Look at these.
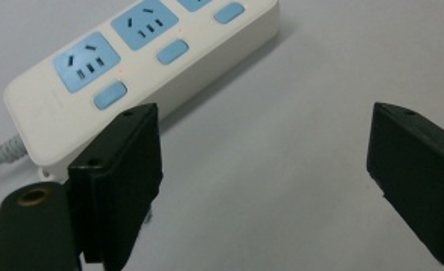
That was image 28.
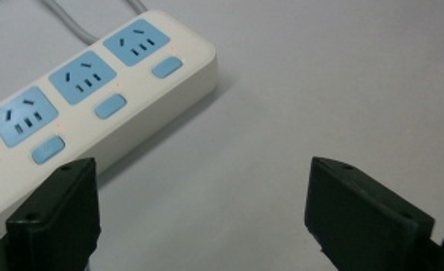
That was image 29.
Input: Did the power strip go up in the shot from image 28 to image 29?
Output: No.
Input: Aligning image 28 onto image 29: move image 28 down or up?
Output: Down.
